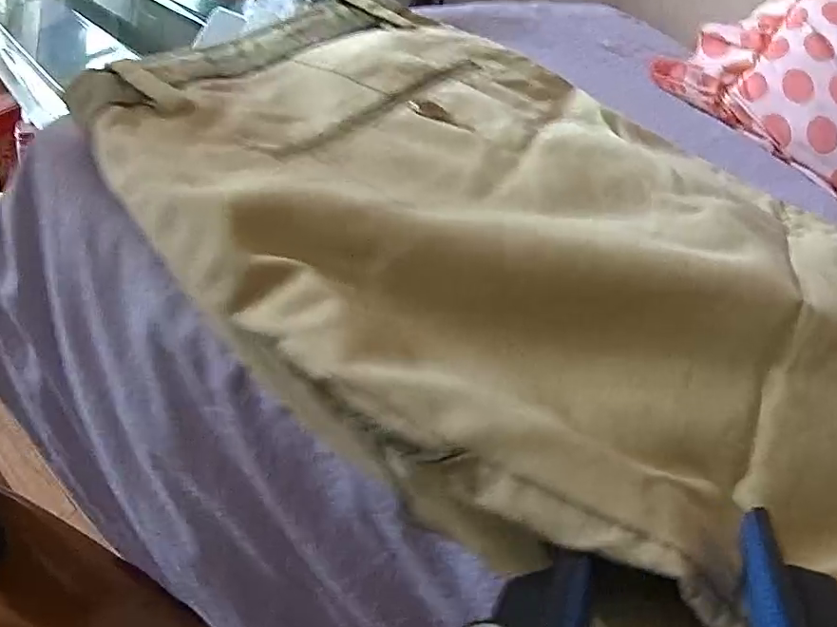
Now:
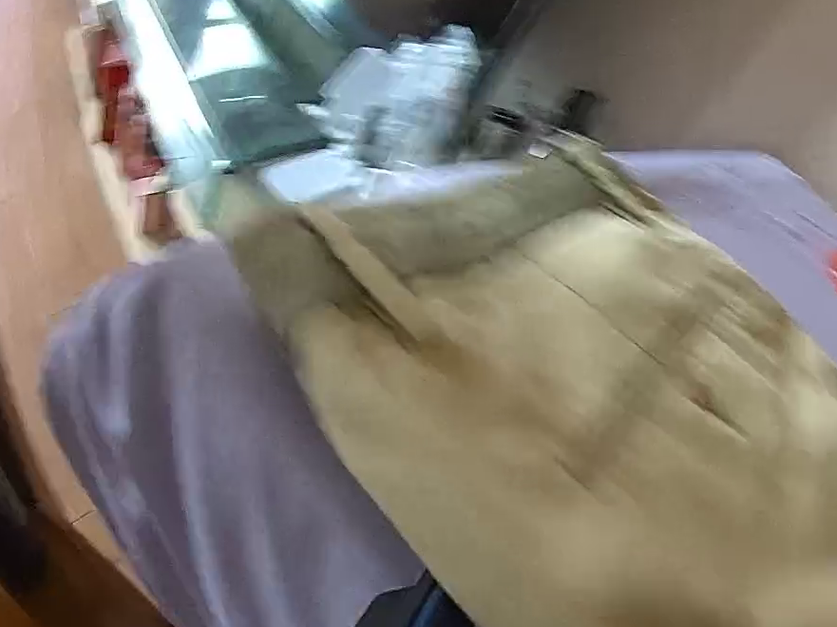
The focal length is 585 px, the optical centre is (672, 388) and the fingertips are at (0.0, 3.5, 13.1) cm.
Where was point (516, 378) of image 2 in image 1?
[246, 116]
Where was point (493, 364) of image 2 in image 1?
[228, 112]
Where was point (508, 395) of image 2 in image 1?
[233, 125]
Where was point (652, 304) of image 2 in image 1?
[398, 67]
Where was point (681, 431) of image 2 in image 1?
[399, 129]
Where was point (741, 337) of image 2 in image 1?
[494, 87]
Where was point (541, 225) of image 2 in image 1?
[313, 43]
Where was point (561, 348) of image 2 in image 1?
[301, 99]
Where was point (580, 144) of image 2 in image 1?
out of view
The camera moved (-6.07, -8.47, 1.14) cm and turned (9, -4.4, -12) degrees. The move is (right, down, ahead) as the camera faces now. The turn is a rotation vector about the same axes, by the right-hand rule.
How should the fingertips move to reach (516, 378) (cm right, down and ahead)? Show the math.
Match in image 1: (246, 116)
Lens distortion: too large to triangulate
Depth by eye: about 14.4 cm
Right of the camera = (x - centre x) * depth / focal length = (516 - 672) * 14.4 / 585 = -3.8 cm
Down from the camera = (y - centre y) * depth / focal length = (378 - 388) * 14.4 / 585 = -0.2 cm
Offset = (right, down, depth) - fingertips = (-3.8, -0.2, 14.4) - (0.0, 3.5, 13.1) = (-3.8, -3.7, 1.3) cm
Between the fingers? no
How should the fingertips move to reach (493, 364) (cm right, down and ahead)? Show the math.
Match in image 1: (228, 112)
Lens distortion: too large to triangulate
Depth by eye: about 14.2 cm
Right of the camera: about -4.5 cm
Down from the camera: about -0.6 cm
Offset = (right, down, depth) - fingertips = (-4.5, -0.6, 14.2) - (0.0, 3.5, 13.1) = (-4.5, -4.1, 1.1) cm
Between the fingers? no
